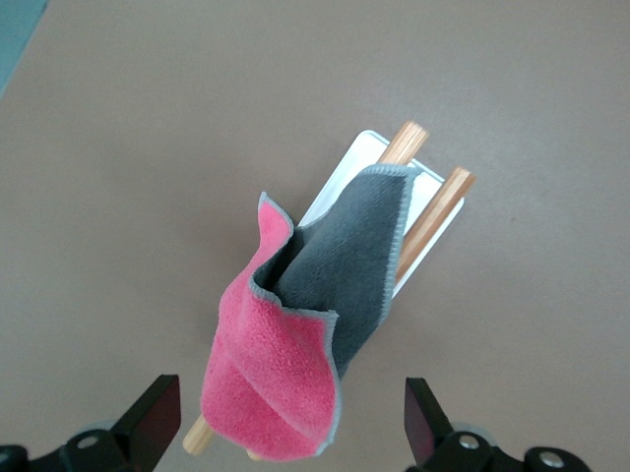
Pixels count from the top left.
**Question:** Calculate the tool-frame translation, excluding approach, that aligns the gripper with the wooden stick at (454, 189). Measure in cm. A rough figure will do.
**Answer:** right by 9 cm, up by 9 cm

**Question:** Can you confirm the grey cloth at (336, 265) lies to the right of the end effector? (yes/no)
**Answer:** yes

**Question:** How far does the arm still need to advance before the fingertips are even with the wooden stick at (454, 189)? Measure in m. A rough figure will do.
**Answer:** about 0.07 m

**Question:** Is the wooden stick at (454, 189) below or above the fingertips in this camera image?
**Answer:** above

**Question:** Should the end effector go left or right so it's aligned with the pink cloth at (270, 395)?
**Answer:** left

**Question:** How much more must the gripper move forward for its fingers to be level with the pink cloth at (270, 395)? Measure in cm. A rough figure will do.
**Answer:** about 4 cm

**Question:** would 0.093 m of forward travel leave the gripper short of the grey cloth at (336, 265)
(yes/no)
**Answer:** no

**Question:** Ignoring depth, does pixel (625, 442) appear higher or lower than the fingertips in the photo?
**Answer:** lower

